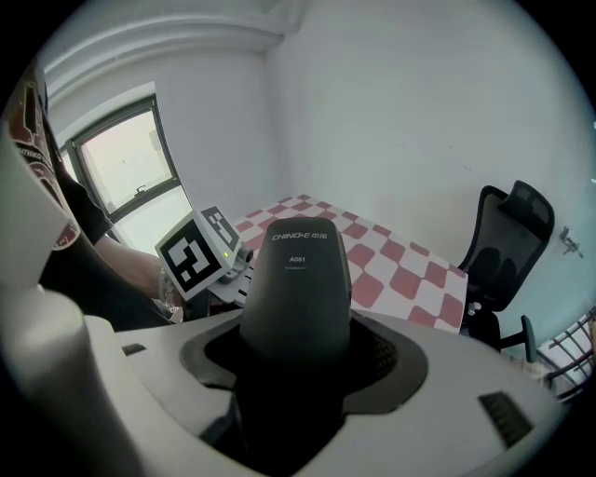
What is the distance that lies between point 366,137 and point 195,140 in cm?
132.1

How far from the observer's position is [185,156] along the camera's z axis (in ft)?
2.864

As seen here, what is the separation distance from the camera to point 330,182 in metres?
1.168

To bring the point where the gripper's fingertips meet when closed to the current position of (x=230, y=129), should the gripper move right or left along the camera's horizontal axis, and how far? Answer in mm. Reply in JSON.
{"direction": "left", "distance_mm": 623}

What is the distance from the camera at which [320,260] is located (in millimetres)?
89

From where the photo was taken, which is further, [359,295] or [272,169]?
[272,169]

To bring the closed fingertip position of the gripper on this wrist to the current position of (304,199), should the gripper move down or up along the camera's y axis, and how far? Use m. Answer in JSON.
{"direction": "up", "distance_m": 0.248}

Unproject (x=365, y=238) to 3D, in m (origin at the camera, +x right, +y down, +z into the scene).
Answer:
(0.215, -0.003, 0.435)

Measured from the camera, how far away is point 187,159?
2.948ft

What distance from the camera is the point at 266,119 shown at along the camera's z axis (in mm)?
1174

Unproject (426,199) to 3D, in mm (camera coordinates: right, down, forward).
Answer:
(788, -244, 679)

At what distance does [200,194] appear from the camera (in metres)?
1.109

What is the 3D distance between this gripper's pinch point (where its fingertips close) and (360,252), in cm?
33.7

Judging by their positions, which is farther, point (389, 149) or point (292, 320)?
point (389, 149)

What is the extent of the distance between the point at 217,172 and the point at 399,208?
5.053ft

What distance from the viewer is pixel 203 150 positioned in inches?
37.46

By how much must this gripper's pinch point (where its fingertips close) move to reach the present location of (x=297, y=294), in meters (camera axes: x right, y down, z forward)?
(0.006, -0.021, -0.029)

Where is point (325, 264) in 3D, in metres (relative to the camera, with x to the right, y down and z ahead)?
(0.016, 0.016, 0.088)

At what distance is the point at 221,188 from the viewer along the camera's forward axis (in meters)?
1.219

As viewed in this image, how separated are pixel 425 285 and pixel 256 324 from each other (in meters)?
0.407

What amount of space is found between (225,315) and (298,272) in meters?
0.060

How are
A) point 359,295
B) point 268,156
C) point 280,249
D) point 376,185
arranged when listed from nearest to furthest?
point 280,249, point 359,295, point 376,185, point 268,156

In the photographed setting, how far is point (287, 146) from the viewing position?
1287 mm

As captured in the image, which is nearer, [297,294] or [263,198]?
[297,294]

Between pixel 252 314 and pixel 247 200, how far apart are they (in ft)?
5.179

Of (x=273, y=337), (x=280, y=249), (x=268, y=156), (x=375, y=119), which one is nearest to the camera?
(x=273, y=337)

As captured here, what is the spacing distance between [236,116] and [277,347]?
1596 mm
